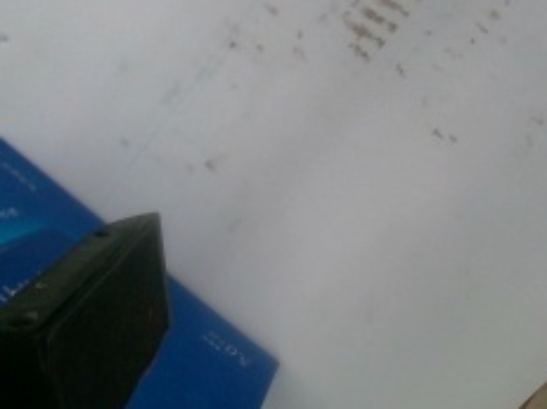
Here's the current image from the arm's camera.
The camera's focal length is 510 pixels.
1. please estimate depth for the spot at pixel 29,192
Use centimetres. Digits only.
32.7
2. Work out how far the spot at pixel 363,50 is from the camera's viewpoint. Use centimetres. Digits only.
30.7
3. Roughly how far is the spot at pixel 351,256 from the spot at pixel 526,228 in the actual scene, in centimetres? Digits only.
11.2
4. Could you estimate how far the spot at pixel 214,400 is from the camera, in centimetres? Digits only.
27.4
